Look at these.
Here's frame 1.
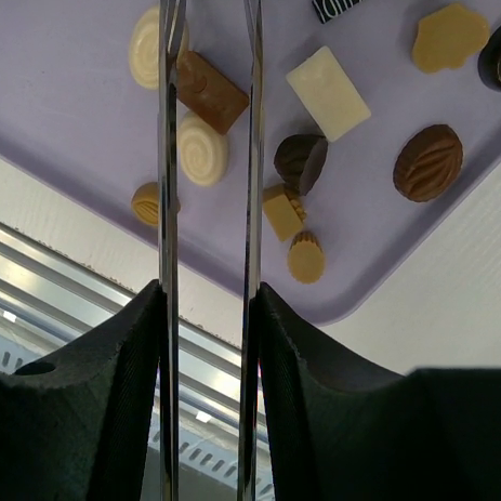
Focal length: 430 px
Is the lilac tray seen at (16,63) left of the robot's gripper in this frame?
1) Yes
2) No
1)
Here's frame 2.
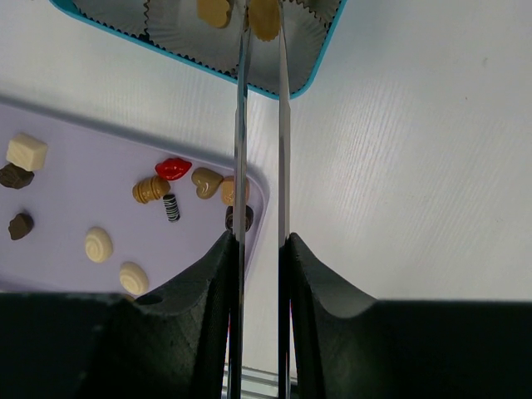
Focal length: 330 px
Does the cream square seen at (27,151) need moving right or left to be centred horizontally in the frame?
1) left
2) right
2)
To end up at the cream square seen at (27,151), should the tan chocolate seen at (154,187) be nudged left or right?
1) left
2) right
1)
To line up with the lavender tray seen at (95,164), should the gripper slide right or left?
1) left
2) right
1)
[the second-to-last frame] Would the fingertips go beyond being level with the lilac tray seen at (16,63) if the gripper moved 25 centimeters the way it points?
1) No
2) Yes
2)
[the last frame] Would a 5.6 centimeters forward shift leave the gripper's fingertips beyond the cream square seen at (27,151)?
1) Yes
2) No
2)
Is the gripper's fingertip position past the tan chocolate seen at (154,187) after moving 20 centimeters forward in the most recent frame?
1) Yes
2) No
1)
